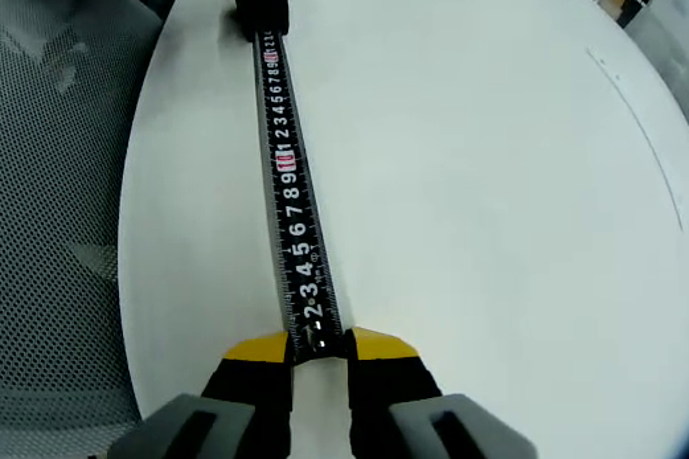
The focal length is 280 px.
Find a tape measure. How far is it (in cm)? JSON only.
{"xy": [306, 283], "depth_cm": 12.1}
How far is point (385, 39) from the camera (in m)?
0.210
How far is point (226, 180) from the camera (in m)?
0.161
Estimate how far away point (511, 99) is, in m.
0.179
